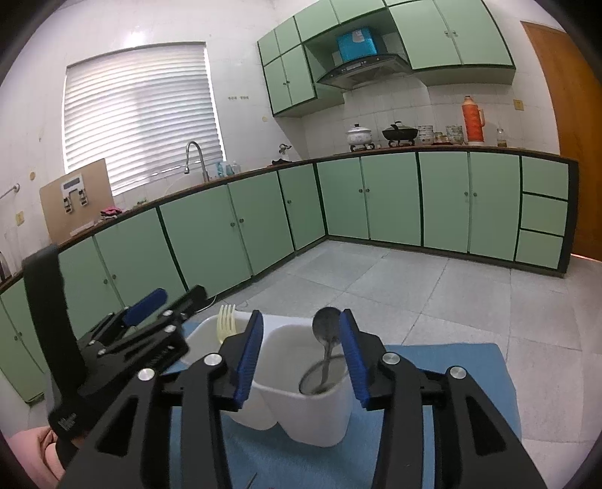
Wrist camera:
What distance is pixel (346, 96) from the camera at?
Approx. 1.9 m.
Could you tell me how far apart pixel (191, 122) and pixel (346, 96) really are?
Approx. 1.5 m.
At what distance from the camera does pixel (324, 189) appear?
Approx. 2.0 m.
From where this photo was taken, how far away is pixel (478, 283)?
Approx. 1.1 m.
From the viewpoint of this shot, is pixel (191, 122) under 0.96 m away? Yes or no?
No.
